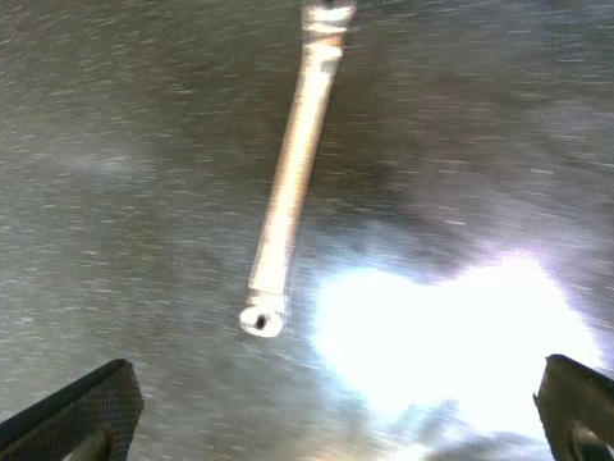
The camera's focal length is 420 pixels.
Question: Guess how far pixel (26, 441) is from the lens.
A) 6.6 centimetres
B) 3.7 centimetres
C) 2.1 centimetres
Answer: A

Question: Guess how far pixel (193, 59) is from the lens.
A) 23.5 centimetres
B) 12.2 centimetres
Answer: A

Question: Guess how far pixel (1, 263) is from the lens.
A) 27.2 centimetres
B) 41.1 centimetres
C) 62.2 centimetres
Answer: A

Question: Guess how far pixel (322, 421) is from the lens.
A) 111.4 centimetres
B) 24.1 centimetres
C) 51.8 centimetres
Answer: B

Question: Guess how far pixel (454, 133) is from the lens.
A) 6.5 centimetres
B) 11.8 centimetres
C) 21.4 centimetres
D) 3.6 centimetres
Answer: C

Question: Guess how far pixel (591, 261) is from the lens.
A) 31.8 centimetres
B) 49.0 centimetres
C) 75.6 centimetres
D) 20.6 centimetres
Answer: D

